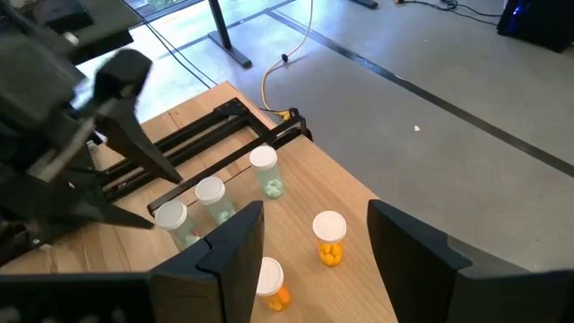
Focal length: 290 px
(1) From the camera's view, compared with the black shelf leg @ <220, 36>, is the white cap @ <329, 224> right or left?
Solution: right
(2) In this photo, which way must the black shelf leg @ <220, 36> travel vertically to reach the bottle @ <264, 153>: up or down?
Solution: down
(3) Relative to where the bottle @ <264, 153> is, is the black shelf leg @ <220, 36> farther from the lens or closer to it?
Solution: farther
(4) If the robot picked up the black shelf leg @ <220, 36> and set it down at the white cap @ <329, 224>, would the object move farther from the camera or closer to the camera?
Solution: closer
